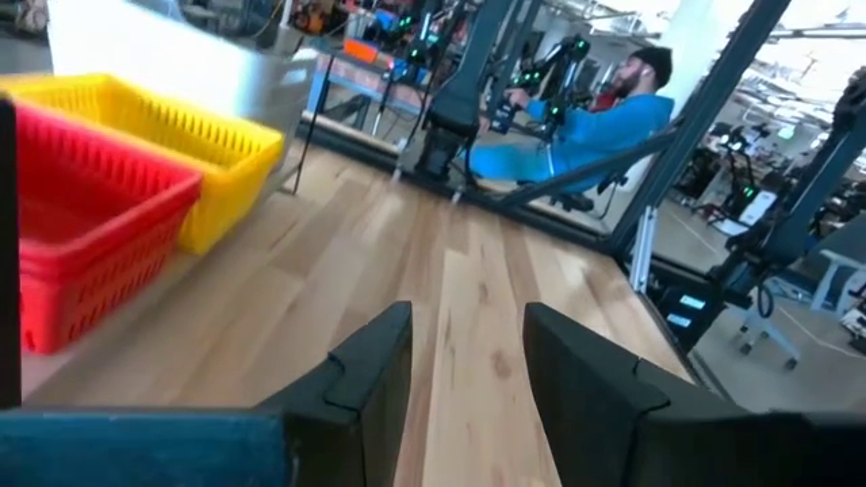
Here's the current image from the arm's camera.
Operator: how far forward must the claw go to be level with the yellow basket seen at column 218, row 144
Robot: 27.8cm.
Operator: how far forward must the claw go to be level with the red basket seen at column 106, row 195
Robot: 16.4cm.
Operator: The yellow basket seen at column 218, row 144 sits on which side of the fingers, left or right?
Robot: Left.
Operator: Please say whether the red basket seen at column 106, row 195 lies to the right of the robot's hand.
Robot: No.
